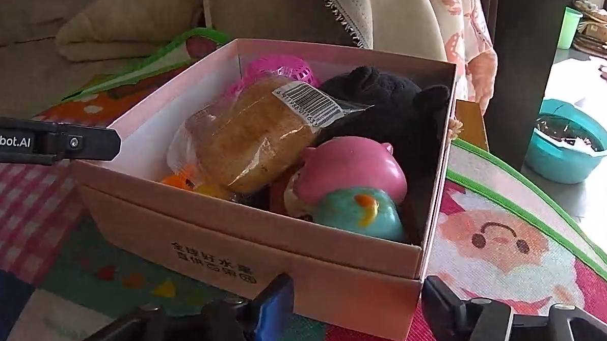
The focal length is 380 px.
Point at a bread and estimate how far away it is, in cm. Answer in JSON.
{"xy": [246, 146], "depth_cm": 20.2}
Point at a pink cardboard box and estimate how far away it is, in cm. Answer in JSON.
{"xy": [357, 282], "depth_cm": 13.3}
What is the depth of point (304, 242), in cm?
13.0
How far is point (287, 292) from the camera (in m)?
0.121
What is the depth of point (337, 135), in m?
0.211
